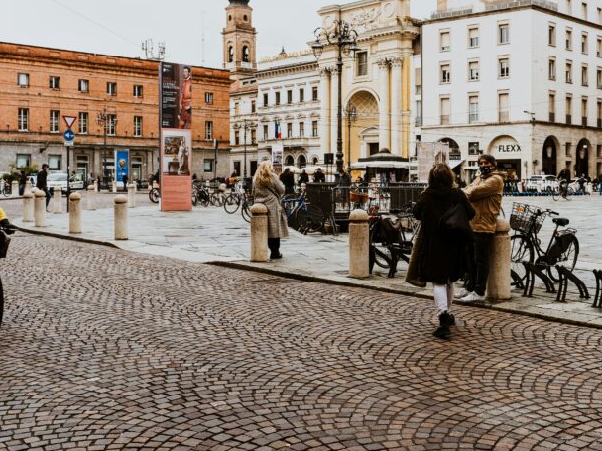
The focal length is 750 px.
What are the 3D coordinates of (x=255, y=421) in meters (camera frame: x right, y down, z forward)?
(-0.28, 1.24, 4.87)

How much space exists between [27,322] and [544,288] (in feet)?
20.9

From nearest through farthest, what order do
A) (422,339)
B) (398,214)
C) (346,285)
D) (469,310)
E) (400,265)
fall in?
(422,339)
(469,310)
(346,285)
(400,265)
(398,214)

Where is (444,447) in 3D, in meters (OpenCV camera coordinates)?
(0.84, 1.29, 4.39)

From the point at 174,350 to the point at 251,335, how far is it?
0.87 m

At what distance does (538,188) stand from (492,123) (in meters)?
14.6

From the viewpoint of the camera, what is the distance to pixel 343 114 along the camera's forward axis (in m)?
75.9

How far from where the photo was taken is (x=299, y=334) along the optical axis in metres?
7.41

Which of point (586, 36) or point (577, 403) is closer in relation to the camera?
point (577, 403)

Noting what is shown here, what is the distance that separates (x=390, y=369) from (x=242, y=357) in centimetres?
128

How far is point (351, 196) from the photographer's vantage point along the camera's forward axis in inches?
770

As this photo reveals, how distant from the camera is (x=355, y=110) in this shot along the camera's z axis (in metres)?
75.0

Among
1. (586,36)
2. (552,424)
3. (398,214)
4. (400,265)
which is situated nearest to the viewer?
(552,424)

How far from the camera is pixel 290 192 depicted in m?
22.6

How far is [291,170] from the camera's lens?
24.9 metres

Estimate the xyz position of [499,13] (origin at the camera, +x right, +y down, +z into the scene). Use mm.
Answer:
(16436, -17595, 60631)

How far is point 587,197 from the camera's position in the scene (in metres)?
42.0

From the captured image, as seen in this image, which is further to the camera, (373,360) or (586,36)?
(586,36)

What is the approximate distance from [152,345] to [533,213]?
5.82 meters

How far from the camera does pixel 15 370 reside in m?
6.20

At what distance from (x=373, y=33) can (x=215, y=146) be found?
18623 mm

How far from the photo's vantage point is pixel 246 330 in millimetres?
7596

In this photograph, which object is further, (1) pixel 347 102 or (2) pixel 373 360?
(1) pixel 347 102
